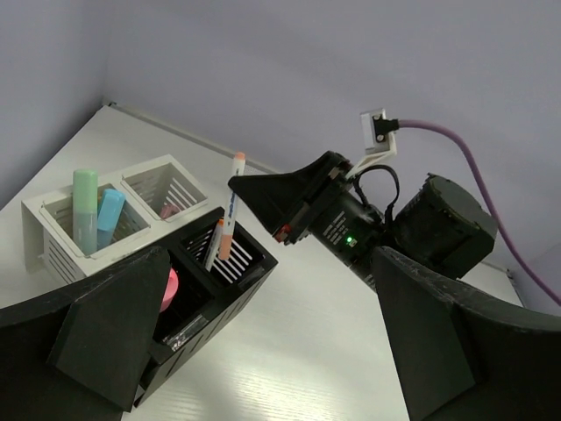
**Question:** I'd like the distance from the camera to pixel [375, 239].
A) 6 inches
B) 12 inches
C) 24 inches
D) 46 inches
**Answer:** B

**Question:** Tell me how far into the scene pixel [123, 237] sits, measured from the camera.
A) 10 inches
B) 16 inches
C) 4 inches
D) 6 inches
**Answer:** B

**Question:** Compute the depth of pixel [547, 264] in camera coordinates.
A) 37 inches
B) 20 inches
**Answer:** A

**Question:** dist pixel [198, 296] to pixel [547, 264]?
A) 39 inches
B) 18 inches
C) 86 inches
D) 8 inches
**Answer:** A

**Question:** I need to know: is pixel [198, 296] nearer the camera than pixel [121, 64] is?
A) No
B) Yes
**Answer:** B

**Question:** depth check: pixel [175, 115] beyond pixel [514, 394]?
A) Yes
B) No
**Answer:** A

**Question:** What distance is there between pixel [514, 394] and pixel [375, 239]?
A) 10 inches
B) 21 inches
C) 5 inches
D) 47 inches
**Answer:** A

